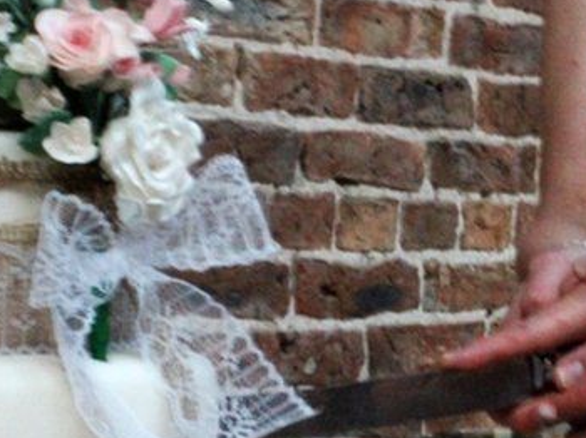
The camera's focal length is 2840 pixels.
Of the two, point <399, 131> and the lace bow on cake @ <163, 316>, the one nearest the camera is the lace bow on cake @ <163, 316>.
Looking through the camera, point <47, 356> is about 149 cm away.
From the lens, point <310, 300> is about 252 cm away.
From the viewpoint of this photo, the cake knife @ <421, 397> is 161 cm away.
Going straight from the cake knife @ <421, 397> to the lace bow on cake @ <163, 316> covers 16 cm.
